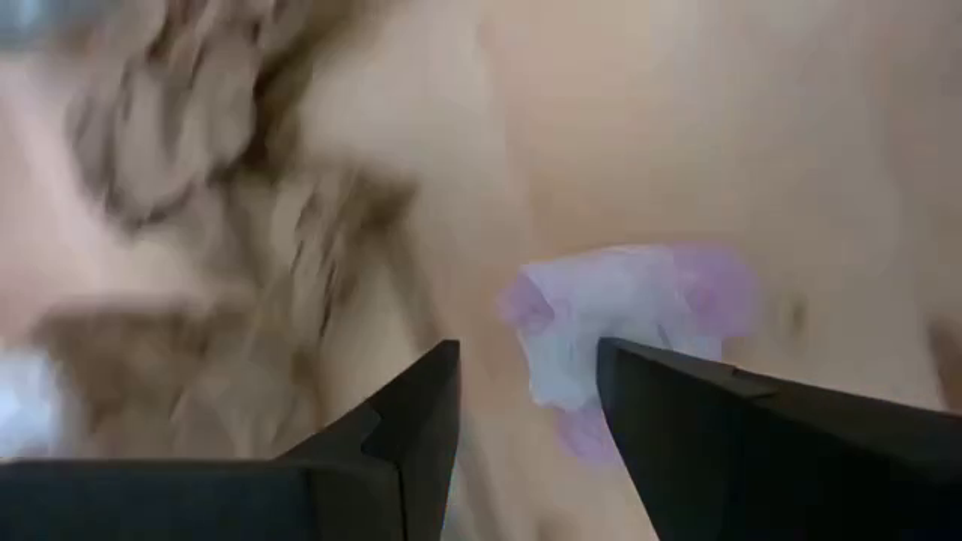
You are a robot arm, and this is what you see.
Determine the lateral and vertical displacement of the end effector required to align it with the purple-white wrapper ball in the gripper's own frame. [meters] -> 0.027 meters to the right, 0.001 meters up
What's the remaining forward stroke to the purple-white wrapper ball (meters)? -> about 0.014 meters
